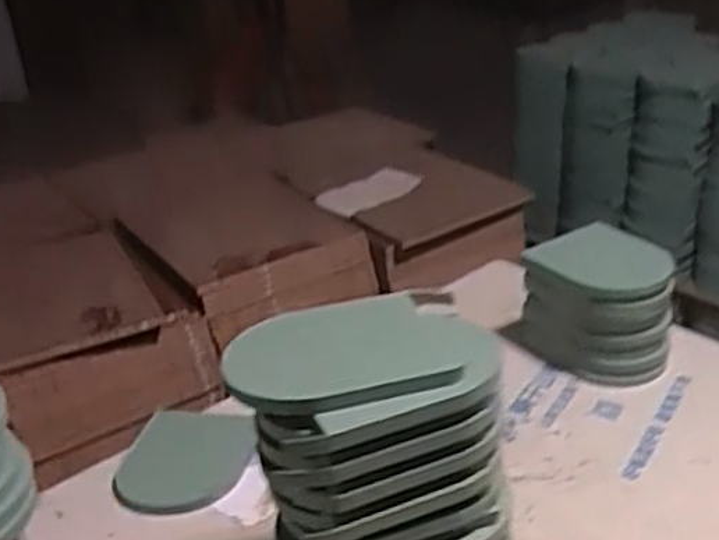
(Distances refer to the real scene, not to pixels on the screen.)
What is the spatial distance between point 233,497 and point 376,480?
351 mm

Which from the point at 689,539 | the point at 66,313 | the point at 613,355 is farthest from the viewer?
the point at 66,313

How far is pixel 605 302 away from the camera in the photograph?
1.104 meters

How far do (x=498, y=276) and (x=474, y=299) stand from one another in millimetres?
48

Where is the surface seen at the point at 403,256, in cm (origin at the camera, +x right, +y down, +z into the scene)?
(8.1, -2.6, 166.2)

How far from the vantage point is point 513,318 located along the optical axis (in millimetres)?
1310

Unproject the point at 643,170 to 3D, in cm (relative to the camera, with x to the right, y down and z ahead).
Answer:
(57.3, -20.0, 179.9)

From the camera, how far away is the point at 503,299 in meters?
1.337

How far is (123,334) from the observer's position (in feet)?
4.715

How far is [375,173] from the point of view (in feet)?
5.849

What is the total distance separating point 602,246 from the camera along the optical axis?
116.2 cm

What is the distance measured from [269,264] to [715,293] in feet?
3.004

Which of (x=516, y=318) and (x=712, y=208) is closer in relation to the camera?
(x=516, y=318)

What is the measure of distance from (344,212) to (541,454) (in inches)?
33.92

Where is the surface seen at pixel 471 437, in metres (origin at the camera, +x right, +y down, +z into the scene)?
(0.090, 0.134, 0.719)

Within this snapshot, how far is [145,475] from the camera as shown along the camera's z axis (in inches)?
40.35

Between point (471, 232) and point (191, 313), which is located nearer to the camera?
point (191, 313)

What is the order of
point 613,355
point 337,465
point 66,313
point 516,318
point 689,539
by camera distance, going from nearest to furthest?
point 337,465 → point 689,539 → point 613,355 → point 516,318 → point 66,313

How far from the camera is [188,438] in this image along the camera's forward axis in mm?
1058

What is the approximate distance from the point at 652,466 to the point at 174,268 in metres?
0.965

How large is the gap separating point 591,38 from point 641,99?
0.153 m

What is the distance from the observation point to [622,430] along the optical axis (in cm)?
106.3
